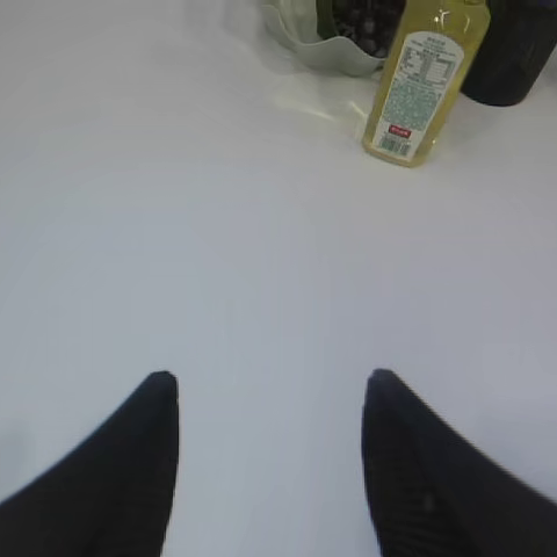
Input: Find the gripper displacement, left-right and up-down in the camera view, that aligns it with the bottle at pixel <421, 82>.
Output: 0.117 m right and 0.041 m up in the end effector's frame.
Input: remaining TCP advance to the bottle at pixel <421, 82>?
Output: Close to 0.353 m.
